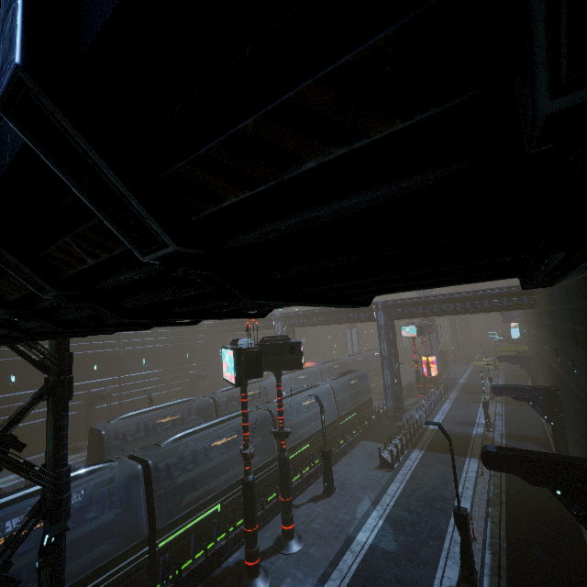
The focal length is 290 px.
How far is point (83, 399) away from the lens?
30828mm

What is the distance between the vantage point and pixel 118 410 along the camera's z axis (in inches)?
1323

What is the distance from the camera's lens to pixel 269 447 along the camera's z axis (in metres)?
18.8

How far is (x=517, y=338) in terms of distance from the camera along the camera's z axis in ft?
190

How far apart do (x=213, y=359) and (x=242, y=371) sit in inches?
1415

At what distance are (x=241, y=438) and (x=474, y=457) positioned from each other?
16.4 metres

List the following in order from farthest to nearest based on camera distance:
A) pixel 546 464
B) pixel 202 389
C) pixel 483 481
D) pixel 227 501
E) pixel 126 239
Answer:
pixel 202 389, pixel 483 481, pixel 227 501, pixel 546 464, pixel 126 239

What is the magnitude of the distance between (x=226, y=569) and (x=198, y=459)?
4489mm

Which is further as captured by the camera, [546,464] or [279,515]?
[279,515]

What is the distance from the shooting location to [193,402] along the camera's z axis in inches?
1630

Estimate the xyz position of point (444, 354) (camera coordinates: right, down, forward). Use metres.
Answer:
(27.55, 11.14, 53.59)

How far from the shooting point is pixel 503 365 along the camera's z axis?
56.8m

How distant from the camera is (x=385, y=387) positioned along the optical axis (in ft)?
97.8

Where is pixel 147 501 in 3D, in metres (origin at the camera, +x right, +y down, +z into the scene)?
(-6.27, 8.90, 12.58)

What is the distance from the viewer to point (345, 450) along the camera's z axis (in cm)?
2269

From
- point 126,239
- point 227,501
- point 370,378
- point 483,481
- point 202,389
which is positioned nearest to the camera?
point 126,239

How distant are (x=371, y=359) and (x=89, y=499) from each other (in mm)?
46042

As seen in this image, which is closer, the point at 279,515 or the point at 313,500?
the point at 279,515

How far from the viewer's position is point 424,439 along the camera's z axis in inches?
961

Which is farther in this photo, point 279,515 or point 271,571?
point 279,515

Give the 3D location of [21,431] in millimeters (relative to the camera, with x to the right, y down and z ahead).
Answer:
(-24742, 12559, 26703)

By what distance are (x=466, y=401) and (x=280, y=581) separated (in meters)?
31.1

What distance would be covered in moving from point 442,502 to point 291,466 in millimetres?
8674
